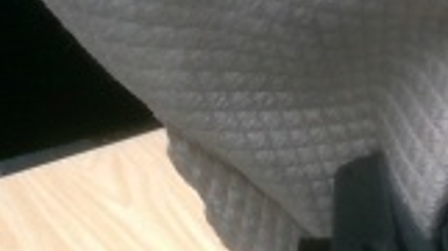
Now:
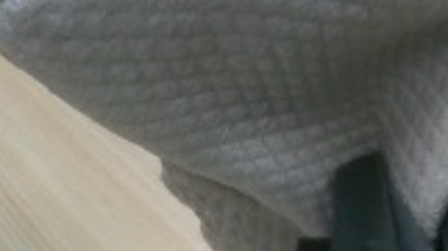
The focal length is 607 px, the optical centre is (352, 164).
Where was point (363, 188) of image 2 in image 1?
on the gripper
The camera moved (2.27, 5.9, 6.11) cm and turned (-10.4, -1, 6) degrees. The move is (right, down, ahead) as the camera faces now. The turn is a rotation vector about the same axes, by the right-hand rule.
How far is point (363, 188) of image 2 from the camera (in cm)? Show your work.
Match in image 1: it moves with the camera, so can't triangulate
Depth ≈ 9.1 cm
